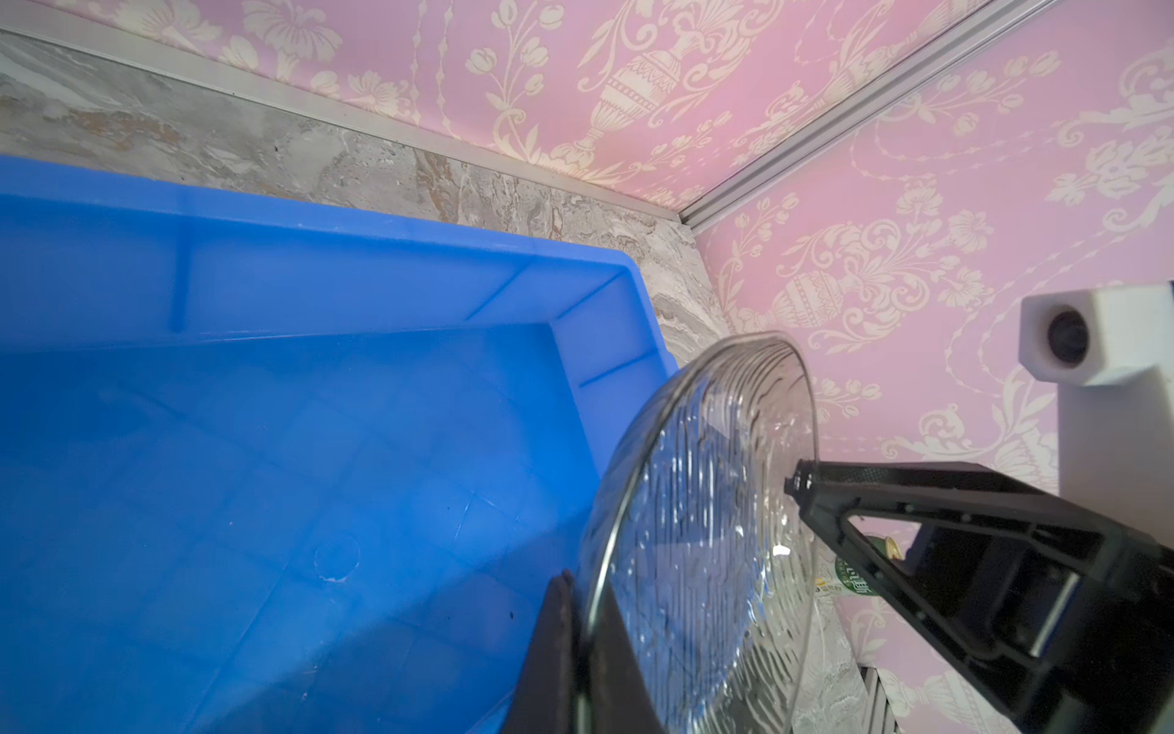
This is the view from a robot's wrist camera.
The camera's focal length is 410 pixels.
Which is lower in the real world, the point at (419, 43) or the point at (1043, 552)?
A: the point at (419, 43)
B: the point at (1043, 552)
A

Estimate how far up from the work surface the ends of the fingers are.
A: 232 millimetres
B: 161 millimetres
B

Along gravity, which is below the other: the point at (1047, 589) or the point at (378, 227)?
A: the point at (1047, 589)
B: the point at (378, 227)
B

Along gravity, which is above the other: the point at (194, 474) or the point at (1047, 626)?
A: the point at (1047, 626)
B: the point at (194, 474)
A

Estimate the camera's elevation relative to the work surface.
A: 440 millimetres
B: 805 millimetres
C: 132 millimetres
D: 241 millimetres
D

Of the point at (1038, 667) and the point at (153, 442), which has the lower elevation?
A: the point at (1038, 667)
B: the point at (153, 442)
B

